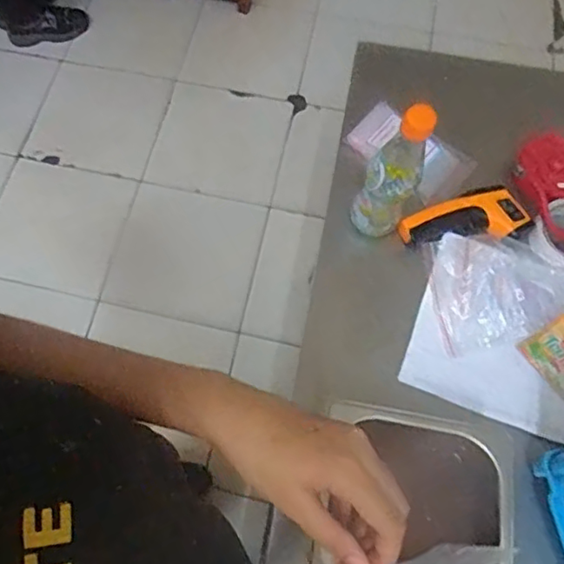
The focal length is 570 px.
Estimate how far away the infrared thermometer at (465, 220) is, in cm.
71.8
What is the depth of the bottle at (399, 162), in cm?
64.6
